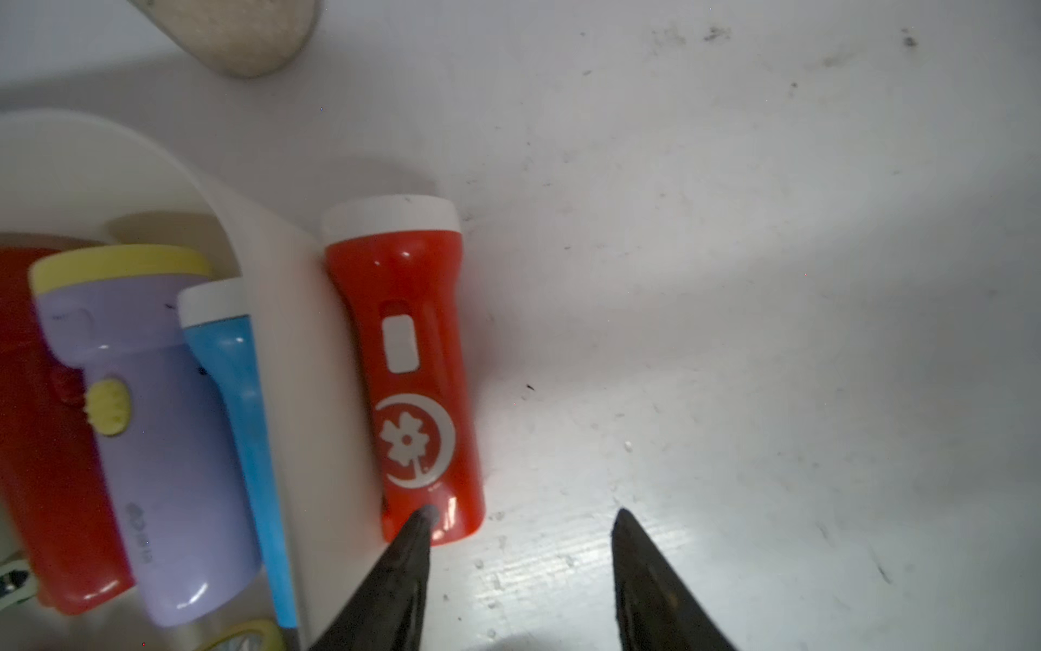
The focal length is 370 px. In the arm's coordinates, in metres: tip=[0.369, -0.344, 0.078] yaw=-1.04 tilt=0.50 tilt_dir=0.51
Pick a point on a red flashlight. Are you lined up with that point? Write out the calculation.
Red flashlight: at (392, 240)
Spot straight below the gripper: (516, 446)
Offset right in the image ≈ -0.040 m
Offset up in the image ≈ 0.074 m
Image right, in the arm's axes = (cos(yaw), sin(yaw)) = (cos(-1.04), sin(-1.04)) = (0.506, -0.862)
Image up, in the arm's axes = (-sin(yaw), cos(yaw)) = (0.862, 0.506)
Move = offset right × image right + offset up × image up = -0.040 × (0.506, -0.862) + 0.074 × (0.862, 0.506) = (0.044, 0.072) m
New position = tip + move = (0.369, -0.344) + (0.044, 0.072) = (0.413, -0.272) m
Distance to move = √(0.044² + 0.072²) = 0.084 m
Lined up (within 0.02 m)? 0.084 ≥ 0.02, so no
